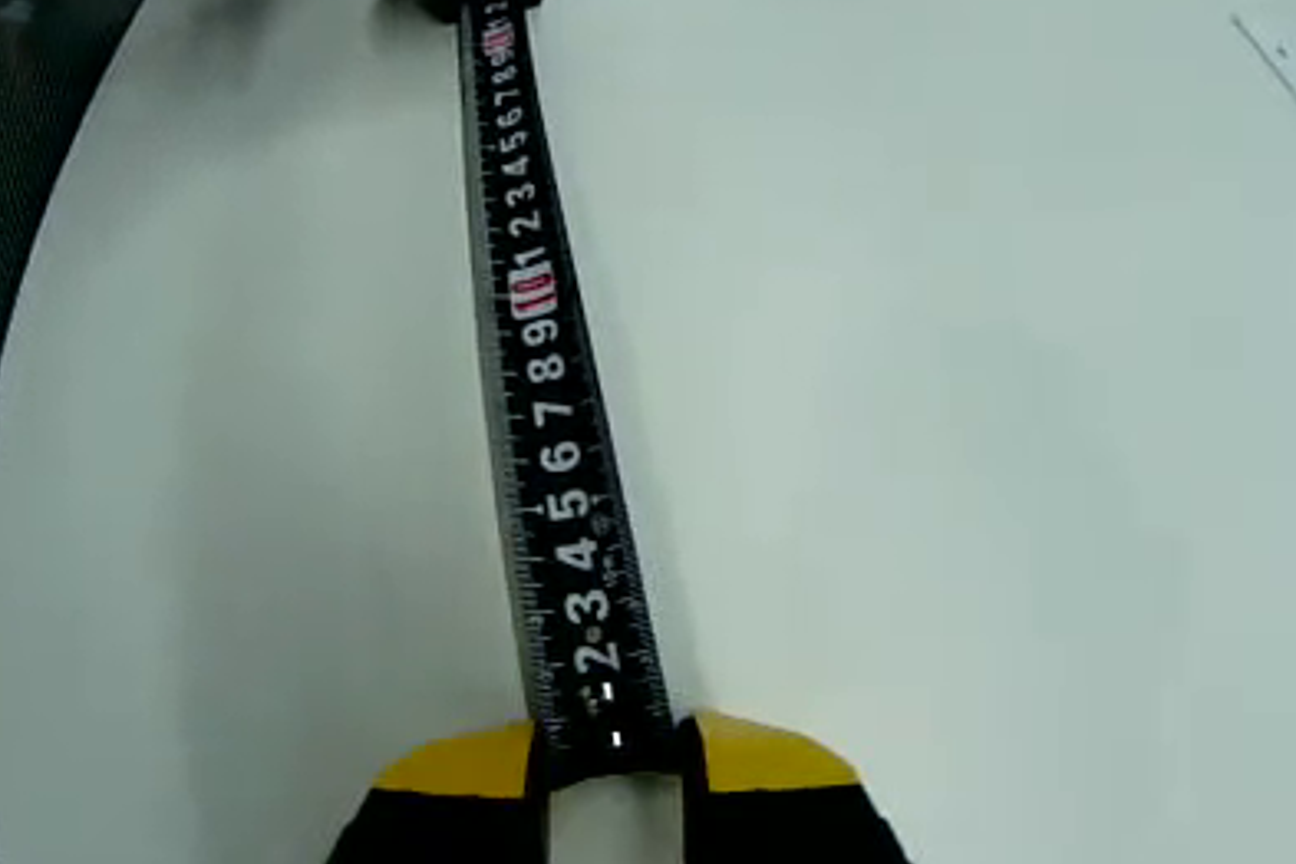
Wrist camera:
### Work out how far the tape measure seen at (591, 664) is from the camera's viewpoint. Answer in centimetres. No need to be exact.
Roughly 12 cm

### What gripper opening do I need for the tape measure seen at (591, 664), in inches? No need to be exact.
Roughly 1 in

